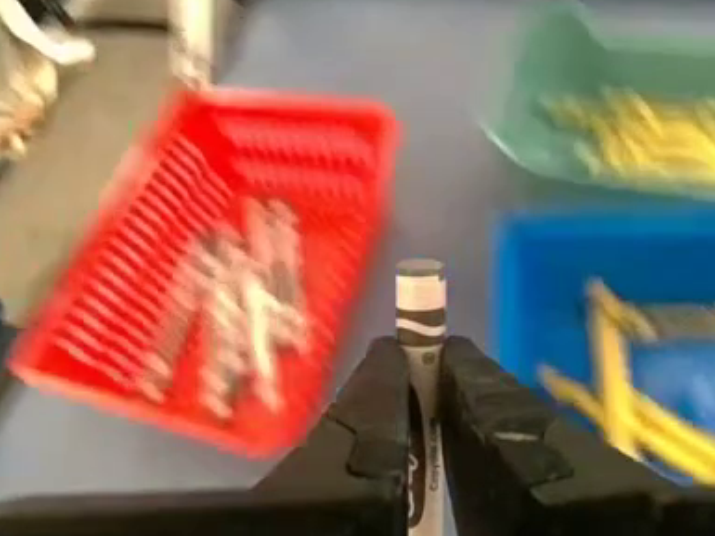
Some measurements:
Ranking the surface at (205, 26) and the surface at (455, 373) by depth, the farther comes out as the surface at (205, 26).
The distance between the lens and the surface at (318, 240) is 29.7 centimeters.
The distance from the camera to the surface at (43, 251) comes out to 146.9 centimeters.
Seen from the camera, the surface at (695, 314) lies at a depth of 22.8 centimeters.
The surface at (277, 440) appears at a camera distance of 20.0 centimeters.
Looking through the camera, the surface at (632, 490) is about 5.5 centimeters away.
Measured point to point, the surface at (318, 240) and the surface at (695, 314) are 16.6 centimeters apart.
